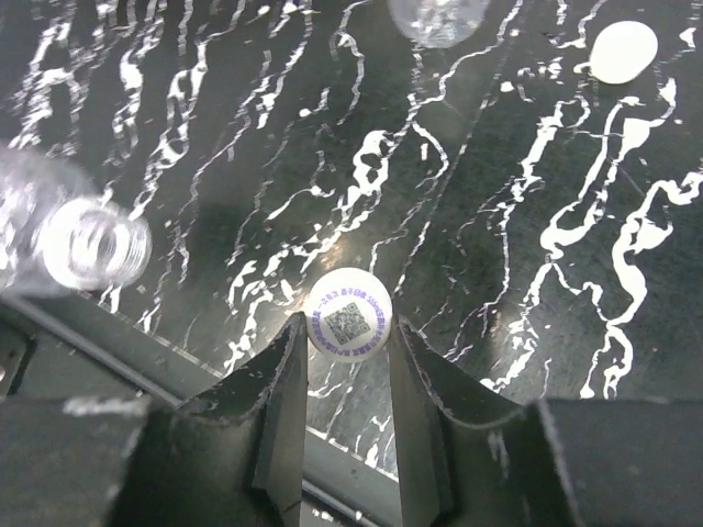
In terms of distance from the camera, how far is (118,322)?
336 mm

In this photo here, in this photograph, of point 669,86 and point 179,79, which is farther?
point 179,79

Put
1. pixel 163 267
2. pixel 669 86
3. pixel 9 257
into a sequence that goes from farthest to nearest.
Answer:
pixel 163 267 → pixel 669 86 → pixel 9 257

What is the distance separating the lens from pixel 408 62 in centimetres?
29.0

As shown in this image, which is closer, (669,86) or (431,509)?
(431,509)

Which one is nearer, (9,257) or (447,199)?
(9,257)

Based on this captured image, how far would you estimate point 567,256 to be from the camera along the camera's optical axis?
0.842 feet

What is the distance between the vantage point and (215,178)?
12.59 inches

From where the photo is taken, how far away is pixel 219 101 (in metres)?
0.324

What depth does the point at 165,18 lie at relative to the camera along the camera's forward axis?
1.125ft

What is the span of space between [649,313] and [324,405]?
20.5 centimetres

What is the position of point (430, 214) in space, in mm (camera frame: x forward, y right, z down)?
(279, 48, -35)

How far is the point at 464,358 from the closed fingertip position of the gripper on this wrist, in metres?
0.141

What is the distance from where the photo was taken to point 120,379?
0.329 metres

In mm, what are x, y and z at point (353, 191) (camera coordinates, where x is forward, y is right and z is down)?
(293, -2, -52)

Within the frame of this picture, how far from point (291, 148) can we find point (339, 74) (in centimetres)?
6.2

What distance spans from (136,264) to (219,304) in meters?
0.154

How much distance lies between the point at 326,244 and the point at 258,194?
6.4 cm

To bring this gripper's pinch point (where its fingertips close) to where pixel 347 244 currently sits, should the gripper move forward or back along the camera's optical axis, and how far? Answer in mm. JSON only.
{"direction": "forward", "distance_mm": 142}

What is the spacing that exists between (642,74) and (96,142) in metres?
0.397

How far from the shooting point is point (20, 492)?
0.098 ft

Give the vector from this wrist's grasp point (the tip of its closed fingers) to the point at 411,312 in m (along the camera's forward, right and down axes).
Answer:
(0.128, 0.037, 0.009)

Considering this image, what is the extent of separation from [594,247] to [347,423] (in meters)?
0.188

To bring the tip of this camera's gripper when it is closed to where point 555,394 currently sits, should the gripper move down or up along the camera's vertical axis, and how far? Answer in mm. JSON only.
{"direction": "down", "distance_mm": 56}

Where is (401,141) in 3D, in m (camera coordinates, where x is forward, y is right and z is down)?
(0.287, 0.030, -0.085)

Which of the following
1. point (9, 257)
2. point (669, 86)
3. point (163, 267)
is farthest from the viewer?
point (163, 267)

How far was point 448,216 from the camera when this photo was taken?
276 mm
